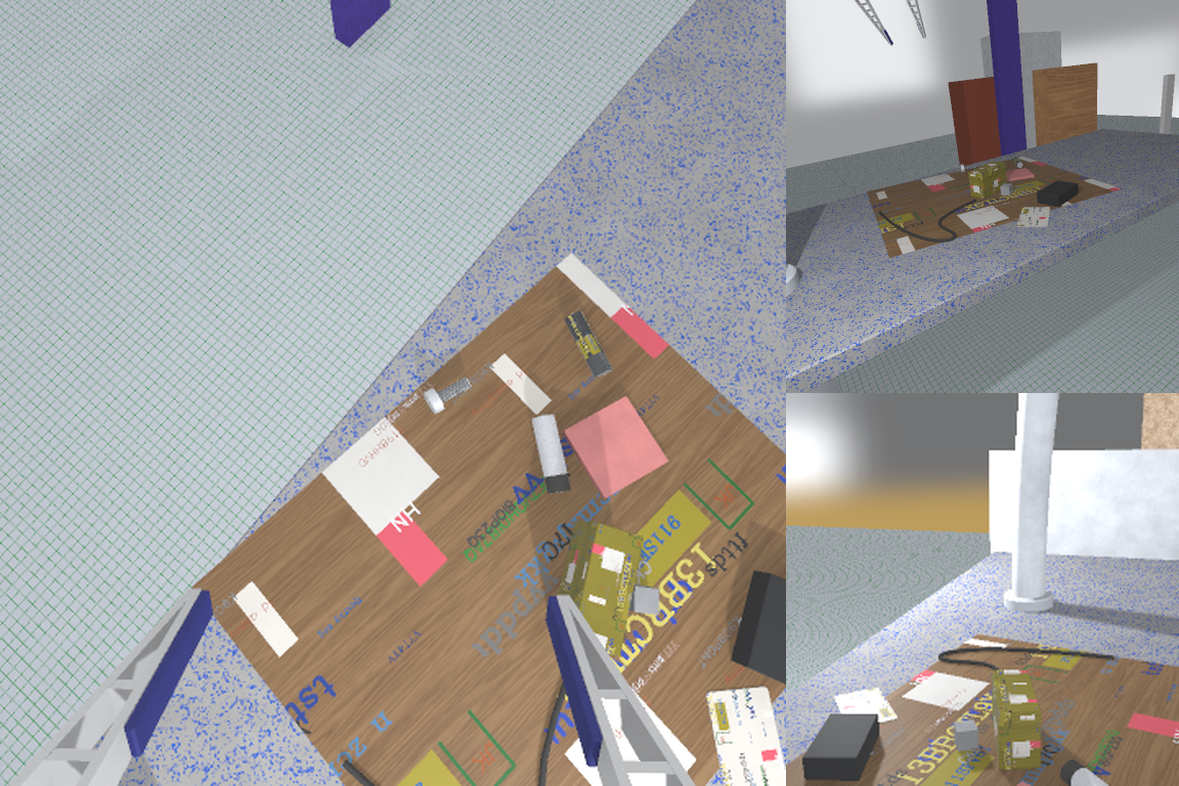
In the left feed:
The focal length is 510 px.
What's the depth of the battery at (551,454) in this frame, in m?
Approximately 0.454 m.
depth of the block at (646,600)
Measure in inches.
I'd estimate 16.7 in.
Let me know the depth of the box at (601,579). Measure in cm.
The depth is 39.3 cm.
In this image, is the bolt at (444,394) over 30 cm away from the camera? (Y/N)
Y
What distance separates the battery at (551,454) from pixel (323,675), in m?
I'd say 0.274 m.
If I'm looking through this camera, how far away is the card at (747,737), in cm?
The camera is 41.4 cm from the card at (747,737).
